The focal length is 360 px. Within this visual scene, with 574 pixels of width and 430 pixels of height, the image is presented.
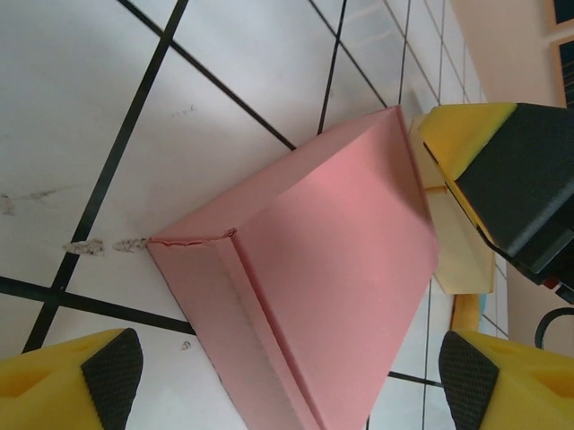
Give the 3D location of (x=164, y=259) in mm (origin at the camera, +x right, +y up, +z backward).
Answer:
(-40, -14, -117)

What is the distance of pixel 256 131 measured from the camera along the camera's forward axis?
17.0 centimetres

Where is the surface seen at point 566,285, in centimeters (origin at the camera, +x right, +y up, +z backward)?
(11.7, -2.8, -14.6)

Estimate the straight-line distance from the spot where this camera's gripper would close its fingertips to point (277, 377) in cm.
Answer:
2.5

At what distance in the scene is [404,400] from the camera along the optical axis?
26.7 centimetres

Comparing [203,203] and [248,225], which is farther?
[203,203]

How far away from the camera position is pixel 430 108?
38.0 cm

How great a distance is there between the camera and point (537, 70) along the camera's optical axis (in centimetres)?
61.2

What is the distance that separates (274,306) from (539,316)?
70.8 centimetres

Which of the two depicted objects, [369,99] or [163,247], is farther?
[369,99]

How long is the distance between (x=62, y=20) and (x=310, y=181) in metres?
0.094

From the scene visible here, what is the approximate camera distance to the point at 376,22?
29.1 centimetres

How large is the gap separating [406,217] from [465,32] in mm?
526

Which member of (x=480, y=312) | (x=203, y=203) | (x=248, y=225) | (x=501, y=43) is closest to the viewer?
(x=248, y=225)

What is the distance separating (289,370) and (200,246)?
0.162ft

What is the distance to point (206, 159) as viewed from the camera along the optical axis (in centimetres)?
14.5

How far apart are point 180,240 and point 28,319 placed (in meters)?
0.045

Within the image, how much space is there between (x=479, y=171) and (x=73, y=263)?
14.6cm

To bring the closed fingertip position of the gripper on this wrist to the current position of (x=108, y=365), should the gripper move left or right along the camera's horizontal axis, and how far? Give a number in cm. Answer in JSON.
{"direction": "left", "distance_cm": 4.1}

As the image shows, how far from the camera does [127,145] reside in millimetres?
120

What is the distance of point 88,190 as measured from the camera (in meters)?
0.109

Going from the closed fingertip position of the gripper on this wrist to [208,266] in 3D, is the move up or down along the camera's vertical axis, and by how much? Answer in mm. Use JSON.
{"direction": "up", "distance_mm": 20}

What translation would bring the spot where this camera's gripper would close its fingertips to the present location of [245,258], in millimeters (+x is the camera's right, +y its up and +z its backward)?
(-13, 22, -9)

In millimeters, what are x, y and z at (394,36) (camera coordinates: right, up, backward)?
(99, 164, -319)

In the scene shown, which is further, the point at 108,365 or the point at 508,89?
the point at 508,89

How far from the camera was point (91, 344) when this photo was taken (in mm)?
82

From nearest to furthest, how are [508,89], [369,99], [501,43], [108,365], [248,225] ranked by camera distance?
[108,365]
[248,225]
[369,99]
[501,43]
[508,89]
